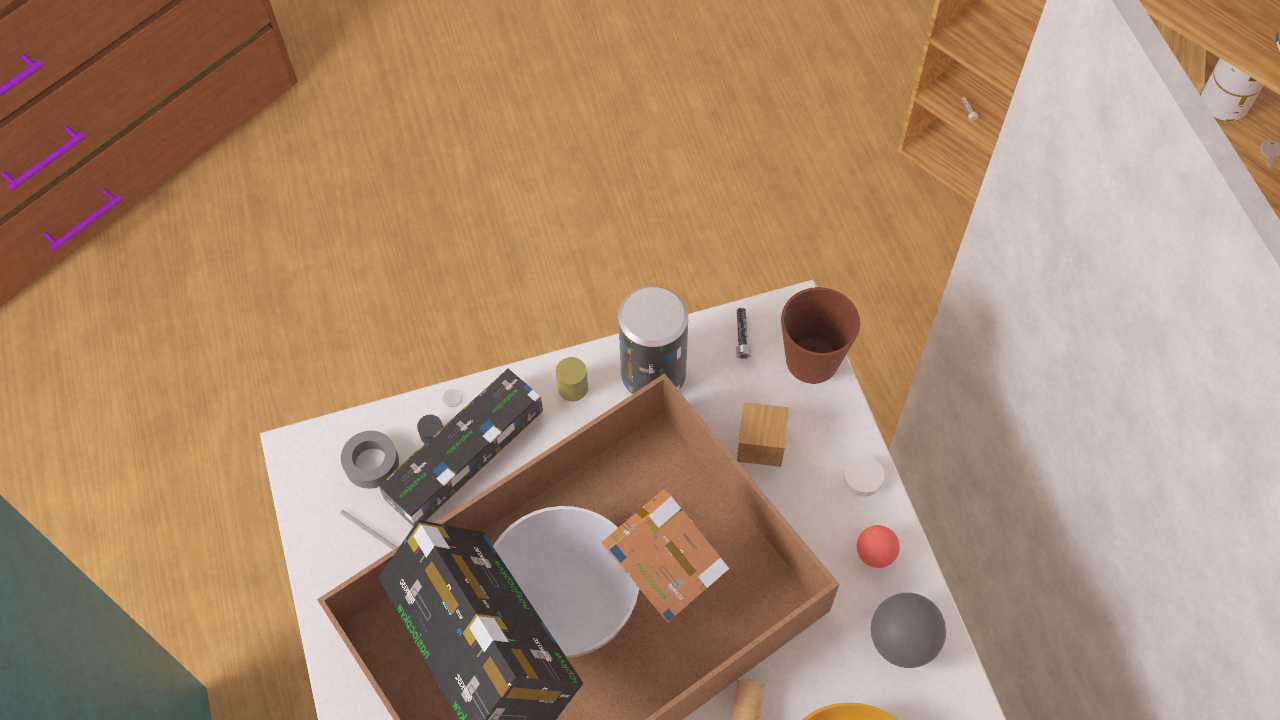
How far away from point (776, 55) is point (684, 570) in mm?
1500

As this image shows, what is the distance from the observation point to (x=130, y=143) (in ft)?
7.42

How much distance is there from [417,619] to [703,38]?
1610 mm

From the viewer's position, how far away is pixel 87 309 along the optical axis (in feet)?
7.48

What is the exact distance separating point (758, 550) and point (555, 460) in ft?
0.69

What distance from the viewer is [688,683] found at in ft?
4.14

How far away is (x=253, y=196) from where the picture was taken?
2.38 metres

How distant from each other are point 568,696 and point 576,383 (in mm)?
341

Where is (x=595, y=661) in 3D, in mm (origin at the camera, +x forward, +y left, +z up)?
(1272, 41, -275)

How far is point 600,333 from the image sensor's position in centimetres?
224.9

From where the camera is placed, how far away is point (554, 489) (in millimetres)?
1353

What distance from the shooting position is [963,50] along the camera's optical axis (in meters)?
2.14

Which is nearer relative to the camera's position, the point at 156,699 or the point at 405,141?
the point at 156,699

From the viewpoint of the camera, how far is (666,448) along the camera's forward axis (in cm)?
137.2

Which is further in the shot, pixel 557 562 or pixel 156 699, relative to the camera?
pixel 156 699

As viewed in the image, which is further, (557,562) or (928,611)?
(557,562)

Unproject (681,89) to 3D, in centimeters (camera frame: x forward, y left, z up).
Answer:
(248.3, -7.4, 48.1)
